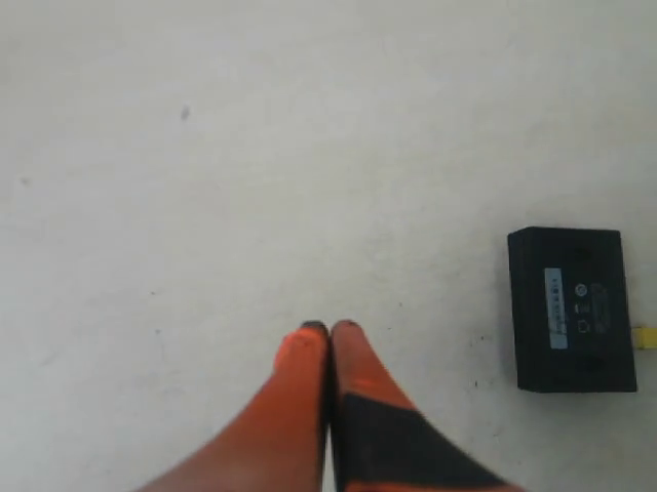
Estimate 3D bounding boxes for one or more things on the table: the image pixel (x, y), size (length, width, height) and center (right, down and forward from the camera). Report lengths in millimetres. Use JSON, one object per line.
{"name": "black battery", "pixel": [573, 331], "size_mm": [82, 55, 26], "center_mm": [127, 34, 276]}

